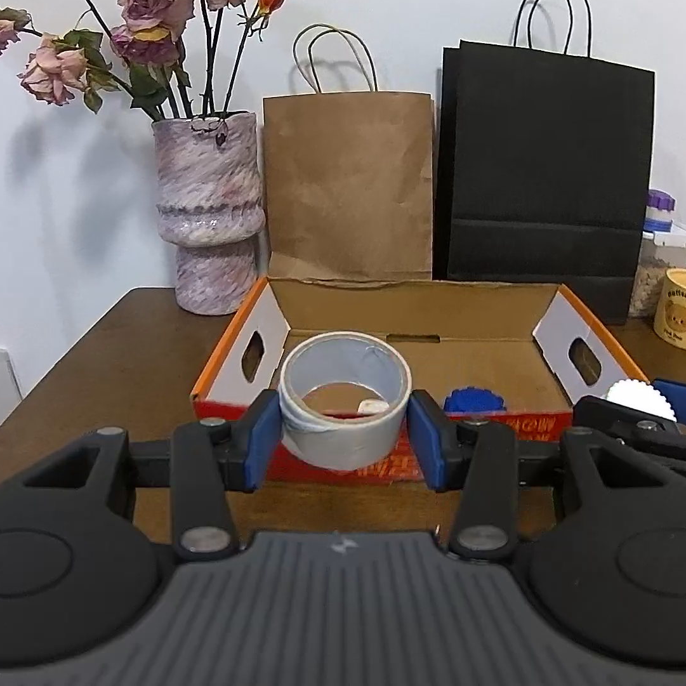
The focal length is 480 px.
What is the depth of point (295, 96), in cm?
54.1
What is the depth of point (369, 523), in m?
0.28
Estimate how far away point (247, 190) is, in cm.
53.1
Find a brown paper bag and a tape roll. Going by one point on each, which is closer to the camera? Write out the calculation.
Brown paper bag: at (346, 160), depth ≈ 54.8 cm
Tape roll: at (364, 360), depth ≈ 16.9 cm
Depths: 16.9 < 54.8
Closer: tape roll
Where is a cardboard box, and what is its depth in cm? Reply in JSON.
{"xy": [530, 343], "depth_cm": 50.3}
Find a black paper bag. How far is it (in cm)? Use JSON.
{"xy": [544, 169], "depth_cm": 49.2}
